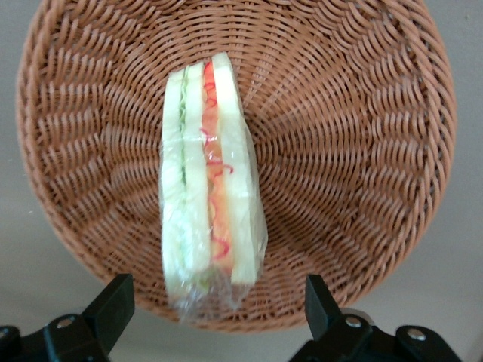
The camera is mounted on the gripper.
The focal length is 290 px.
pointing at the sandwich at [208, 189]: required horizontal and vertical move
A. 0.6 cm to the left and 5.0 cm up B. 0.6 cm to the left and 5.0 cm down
A.
